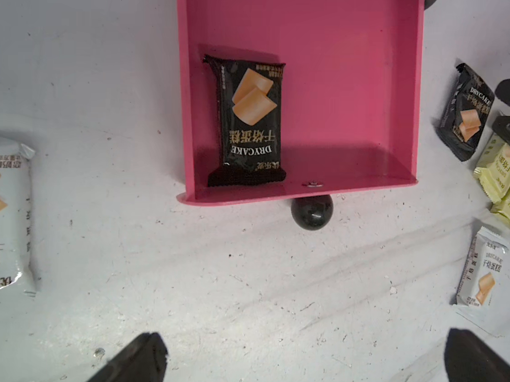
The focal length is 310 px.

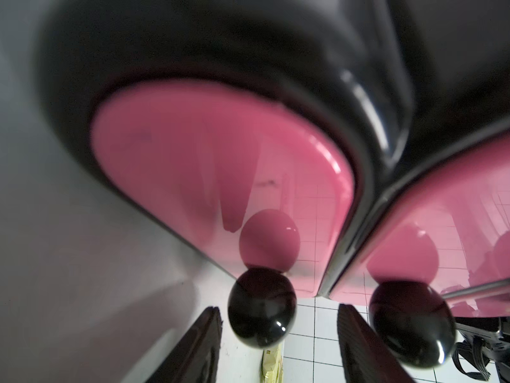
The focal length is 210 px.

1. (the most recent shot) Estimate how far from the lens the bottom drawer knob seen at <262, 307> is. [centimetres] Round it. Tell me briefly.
Roughly 8cm.
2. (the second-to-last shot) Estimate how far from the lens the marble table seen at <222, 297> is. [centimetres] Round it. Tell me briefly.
I'd estimate 23cm.
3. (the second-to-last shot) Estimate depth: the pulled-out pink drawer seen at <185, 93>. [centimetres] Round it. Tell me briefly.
17cm from the camera.
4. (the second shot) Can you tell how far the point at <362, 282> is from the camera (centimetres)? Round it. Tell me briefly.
About 10cm.
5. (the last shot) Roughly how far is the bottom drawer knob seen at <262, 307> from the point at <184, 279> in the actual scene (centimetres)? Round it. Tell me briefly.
Estimated: 3cm.
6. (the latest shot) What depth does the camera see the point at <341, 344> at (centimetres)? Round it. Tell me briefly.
Roughly 9cm from the viewpoint.
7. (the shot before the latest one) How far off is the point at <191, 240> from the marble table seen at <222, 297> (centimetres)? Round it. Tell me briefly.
They're about 5cm apart.
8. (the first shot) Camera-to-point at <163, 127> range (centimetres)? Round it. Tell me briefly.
The camera is 20cm from the point at <163, 127>.
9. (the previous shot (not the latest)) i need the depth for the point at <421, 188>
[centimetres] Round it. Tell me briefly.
Depth: 28cm.
